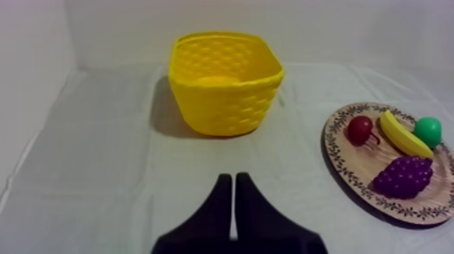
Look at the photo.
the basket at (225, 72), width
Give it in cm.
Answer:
Something like 17.0 cm.
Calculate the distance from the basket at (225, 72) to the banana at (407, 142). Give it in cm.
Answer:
Around 43.0 cm, point to point.
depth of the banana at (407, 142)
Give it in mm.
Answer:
Approximately 414 mm.
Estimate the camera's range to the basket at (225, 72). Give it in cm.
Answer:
Approximately 60.8 cm.
